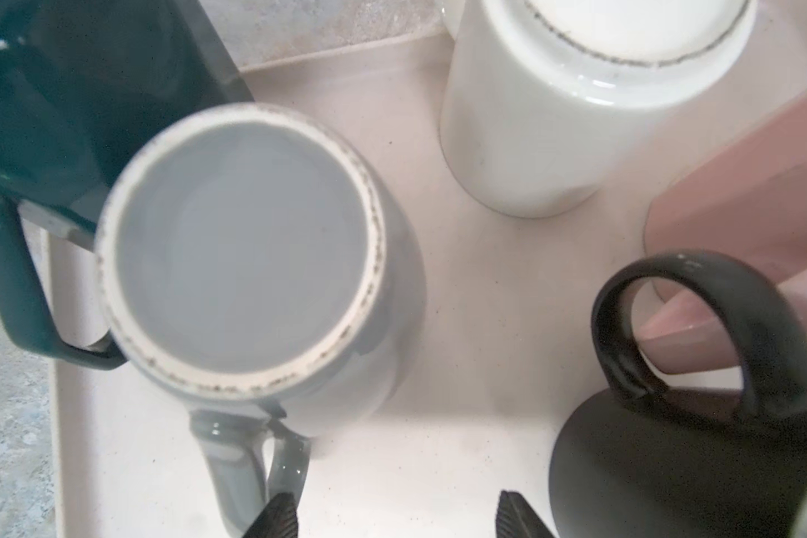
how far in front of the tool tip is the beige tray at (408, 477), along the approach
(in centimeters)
5.1 centimeters more.
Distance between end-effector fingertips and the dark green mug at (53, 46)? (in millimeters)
Approximately 123 millimeters.
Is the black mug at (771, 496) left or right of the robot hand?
Confirmed: right.
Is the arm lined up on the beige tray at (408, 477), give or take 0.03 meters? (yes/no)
No.
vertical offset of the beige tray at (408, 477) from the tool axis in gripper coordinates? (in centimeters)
Go 5.2 centimeters down.
